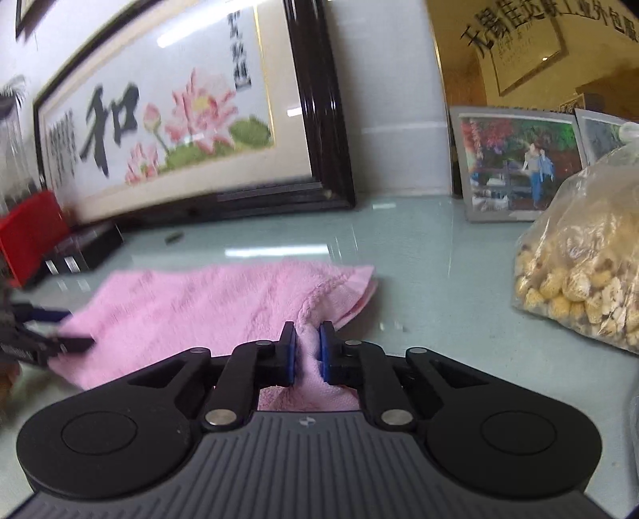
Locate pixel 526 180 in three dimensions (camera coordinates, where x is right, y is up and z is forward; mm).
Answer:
(247, 95, 268)

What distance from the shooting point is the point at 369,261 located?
27.7 cm

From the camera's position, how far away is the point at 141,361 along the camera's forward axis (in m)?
0.180

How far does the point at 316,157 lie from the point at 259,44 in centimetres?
18.4

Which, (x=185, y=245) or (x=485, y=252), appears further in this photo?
(x=185, y=245)

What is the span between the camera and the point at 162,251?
1.349 ft

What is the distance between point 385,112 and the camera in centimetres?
36.7

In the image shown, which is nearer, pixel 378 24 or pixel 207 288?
pixel 207 288

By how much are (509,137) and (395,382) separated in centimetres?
34.0

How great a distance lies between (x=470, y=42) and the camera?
0.820 feet

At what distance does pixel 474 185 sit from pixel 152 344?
348 millimetres

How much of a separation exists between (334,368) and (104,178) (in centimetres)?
62.8

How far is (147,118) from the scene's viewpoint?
0.412m

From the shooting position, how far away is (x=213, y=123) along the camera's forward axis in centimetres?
38.4

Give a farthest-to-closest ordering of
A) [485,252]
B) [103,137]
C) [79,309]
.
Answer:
[103,137] → [79,309] → [485,252]

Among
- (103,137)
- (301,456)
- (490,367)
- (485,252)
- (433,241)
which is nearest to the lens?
(301,456)

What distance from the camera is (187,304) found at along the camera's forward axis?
0.749 ft

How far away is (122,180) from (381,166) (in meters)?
0.474

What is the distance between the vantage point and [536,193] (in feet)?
0.865

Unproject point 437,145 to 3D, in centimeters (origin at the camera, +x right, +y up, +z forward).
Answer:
(17.4, 16.3, 36.6)

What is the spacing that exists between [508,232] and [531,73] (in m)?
0.217

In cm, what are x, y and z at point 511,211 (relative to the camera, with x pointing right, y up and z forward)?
(22.4, 5.8, 27.6)

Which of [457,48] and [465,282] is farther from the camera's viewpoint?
[457,48]
